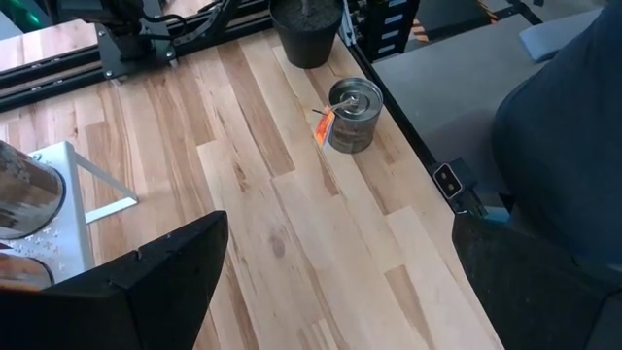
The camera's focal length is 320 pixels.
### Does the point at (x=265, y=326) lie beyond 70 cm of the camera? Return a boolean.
False

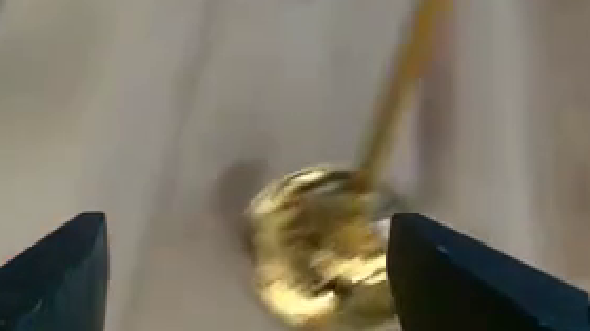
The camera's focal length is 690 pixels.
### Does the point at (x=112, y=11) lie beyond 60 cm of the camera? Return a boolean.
False

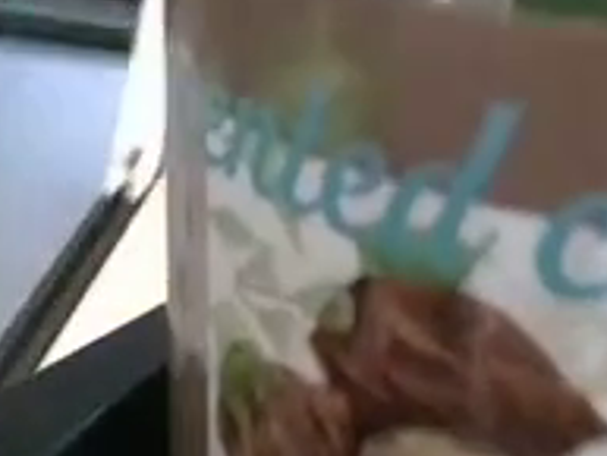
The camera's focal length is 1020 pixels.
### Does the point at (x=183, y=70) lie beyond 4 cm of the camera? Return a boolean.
True

